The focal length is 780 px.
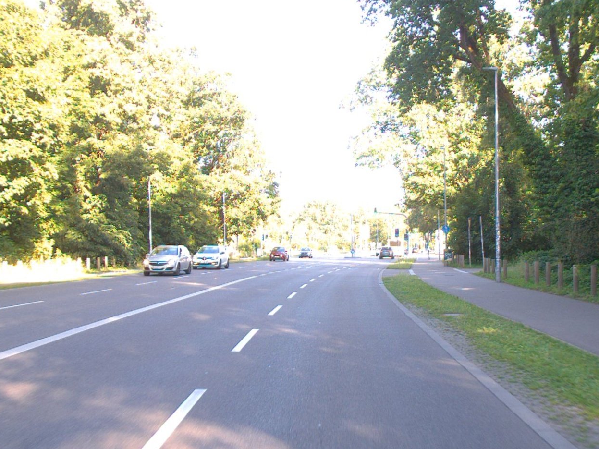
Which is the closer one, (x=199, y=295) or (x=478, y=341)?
(x=478, y=341)

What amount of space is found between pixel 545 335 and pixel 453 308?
5718 mm

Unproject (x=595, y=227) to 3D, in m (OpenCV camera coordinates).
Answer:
(11.19, 0.11, 28.79)

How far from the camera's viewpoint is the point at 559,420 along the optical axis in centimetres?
678

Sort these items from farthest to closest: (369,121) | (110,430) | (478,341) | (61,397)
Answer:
(369,121)
(478,341)
(61,397)
(110,430)

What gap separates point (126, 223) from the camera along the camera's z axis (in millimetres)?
55244

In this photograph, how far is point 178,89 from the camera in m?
65.5

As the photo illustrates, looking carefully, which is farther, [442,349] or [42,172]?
[42,172]

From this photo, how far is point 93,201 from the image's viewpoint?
51699 millimetres

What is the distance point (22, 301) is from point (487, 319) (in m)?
12.1

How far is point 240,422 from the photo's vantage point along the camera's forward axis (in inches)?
265

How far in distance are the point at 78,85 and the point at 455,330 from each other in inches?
1309

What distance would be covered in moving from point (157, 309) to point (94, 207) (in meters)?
35.9

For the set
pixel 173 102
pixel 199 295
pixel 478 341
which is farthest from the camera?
pixel 173 102

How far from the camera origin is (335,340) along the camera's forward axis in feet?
41.2

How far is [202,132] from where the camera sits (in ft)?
256

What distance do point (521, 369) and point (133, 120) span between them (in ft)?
172

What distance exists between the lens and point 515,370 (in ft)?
31.2

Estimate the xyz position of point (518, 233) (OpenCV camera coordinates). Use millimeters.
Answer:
(14680, 575, 51298)

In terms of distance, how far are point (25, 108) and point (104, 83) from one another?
22881mm

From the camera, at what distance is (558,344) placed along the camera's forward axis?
1153cm

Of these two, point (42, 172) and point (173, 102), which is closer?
point (42, 172)

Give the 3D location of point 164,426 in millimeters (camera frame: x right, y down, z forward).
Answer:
(-1132, 1612, 6524)
